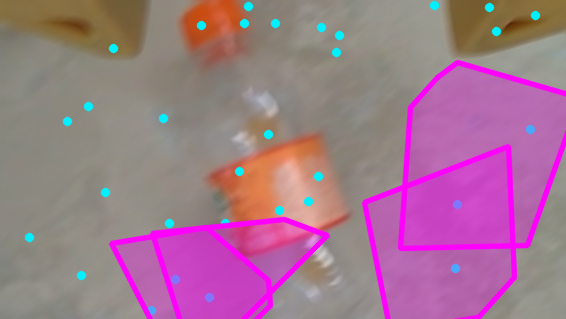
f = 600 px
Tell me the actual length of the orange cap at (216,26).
29 millimeters.
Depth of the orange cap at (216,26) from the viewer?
264 millimeters.
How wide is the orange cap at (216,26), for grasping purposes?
17 millimeters.
